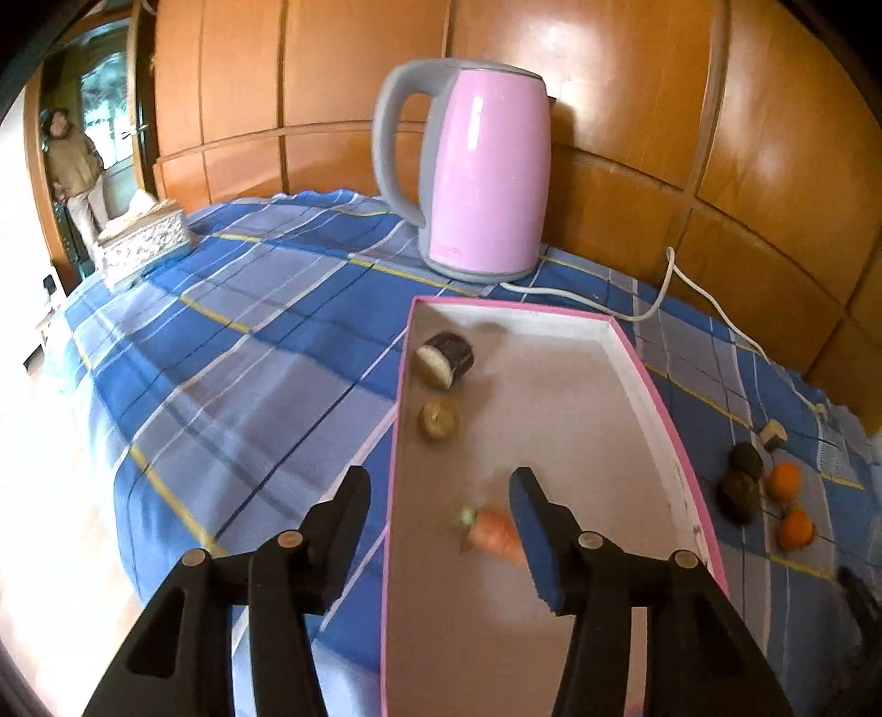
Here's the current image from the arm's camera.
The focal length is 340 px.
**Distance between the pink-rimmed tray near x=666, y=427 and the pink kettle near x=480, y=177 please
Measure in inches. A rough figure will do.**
roughly 11 inches

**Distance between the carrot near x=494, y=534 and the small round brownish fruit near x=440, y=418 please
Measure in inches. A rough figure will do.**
roughly 3 inches

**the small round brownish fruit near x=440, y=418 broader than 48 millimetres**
no

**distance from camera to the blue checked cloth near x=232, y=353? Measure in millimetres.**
roughly 268 millimetres

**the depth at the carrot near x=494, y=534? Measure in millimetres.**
roughly 158 millimetres

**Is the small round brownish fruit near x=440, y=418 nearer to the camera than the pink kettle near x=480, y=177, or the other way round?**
the small round brownish fruit

